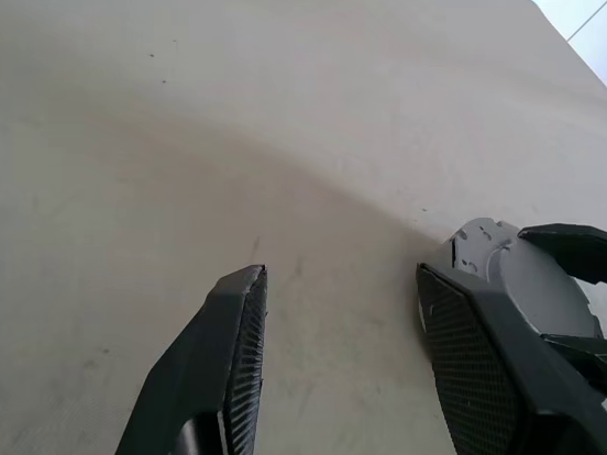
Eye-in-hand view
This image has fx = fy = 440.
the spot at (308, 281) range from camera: 20.5 centimeters.
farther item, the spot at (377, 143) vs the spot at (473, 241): The spot at (377, 143).
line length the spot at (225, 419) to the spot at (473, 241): 18.7 centimeters.
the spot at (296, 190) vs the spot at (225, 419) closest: The spot at (225, 419).
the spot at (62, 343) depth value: 14.3 centimeters.
